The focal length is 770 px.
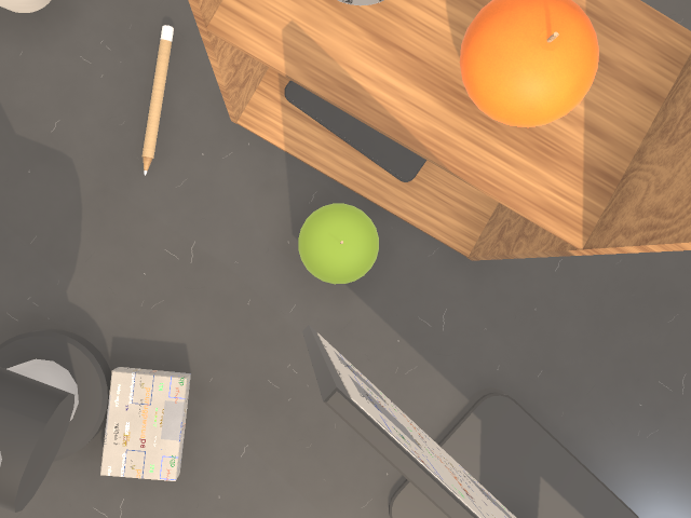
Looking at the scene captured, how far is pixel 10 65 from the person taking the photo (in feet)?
2.403

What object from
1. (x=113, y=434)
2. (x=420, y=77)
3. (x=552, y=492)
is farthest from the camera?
(x=552, y=492)

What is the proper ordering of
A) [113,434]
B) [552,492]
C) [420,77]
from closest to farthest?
[420,77]
[113,434]
[552,492]

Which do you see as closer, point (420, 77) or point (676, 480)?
point (420, 77)

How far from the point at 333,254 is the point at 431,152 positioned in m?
0.241

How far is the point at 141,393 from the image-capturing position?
708 mm

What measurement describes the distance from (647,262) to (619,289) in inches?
1.57

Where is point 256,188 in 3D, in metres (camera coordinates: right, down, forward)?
(-0.086, -0.069, 0.749)

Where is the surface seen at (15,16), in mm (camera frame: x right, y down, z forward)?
(-313, -230, 733)

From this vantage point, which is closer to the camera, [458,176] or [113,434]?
[458,176]

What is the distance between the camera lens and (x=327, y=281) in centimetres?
70.9

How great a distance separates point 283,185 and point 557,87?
38.9cm

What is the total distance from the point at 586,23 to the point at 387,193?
361 mm

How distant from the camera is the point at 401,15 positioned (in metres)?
0.461

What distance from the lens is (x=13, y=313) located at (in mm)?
729

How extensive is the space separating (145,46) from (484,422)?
48.9cm

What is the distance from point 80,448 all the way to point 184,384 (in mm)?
108

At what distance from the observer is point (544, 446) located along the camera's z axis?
75.8 centimetres

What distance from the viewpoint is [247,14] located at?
0.453m

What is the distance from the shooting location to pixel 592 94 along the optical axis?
1.540ft

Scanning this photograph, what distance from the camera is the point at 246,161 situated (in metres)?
0.749

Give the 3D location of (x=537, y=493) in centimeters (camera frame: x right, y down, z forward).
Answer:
(18.8, 23.0, 75.7)
